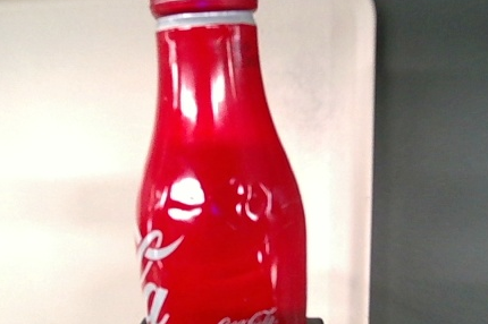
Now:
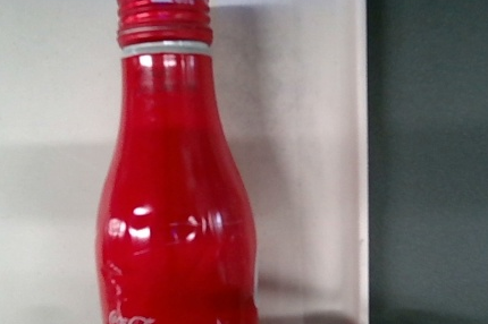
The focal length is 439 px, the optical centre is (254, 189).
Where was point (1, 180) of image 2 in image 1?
[129, 160]
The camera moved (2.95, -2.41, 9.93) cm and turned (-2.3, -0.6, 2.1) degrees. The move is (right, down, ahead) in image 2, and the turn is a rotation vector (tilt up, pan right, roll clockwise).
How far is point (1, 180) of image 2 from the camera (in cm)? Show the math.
Match in image 1: (129, 160)
Lens distortion: small
Corrected for the turn = (129, 160) rotated by (2.3, 0.6, -2.1) degrees = (132, 147)
Shift in x = 132 - 1 = 131 px
Pixels from centre = 132 - 254 = -122 px
Depth = (focal length · move right - pixels from centre · move ahead) / shift = (439 · 2.95 - (-122) · 9.93) / 131 = (1295.05 - (-1211.46)) / 131 = 2506.51 / 131 = 19.1 cm
